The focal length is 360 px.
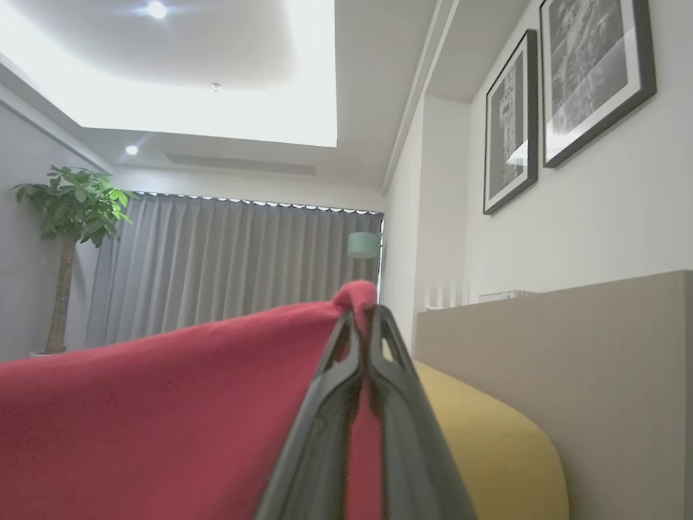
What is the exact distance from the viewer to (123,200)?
341.7cm

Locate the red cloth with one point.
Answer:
(118, 404)

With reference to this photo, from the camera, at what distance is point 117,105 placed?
320.0 cm

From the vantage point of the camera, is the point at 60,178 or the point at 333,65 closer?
the point at 333,65

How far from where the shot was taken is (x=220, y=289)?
3864 millimetres

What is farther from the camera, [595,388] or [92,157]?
[92,157]

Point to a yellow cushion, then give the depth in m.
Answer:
[500, 448], 0.500 m

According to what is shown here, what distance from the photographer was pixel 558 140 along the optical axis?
1.097 m

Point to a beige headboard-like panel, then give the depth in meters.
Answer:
[623,375], 0.448 meters

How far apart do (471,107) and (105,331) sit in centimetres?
399.9

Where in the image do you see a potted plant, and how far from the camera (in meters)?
[70,217], 3.090 meters

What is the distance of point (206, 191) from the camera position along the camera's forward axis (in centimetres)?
406.3

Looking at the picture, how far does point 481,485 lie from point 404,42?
2.228 meters

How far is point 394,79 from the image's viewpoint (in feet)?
7.768

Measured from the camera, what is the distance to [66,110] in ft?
10.275

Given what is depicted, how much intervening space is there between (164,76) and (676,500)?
3.400 meters

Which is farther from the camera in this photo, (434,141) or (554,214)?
(434,141)

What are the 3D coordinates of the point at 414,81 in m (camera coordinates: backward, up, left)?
(-2.256, 1.099, -0.422)

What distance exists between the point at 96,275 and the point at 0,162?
56.00 inches

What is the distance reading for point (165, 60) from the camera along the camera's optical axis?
8.529 feet

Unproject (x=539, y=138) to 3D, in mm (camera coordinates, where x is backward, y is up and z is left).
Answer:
(-1278, 439, -697)
